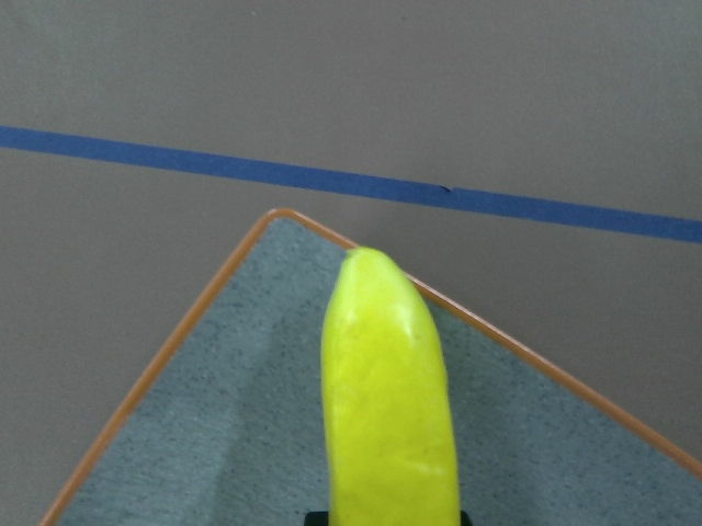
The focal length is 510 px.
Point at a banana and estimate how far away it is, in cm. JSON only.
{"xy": [388, 430], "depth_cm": 12.4}
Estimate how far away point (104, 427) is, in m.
0.222
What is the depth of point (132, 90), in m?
0.239
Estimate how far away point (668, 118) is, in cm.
23.1
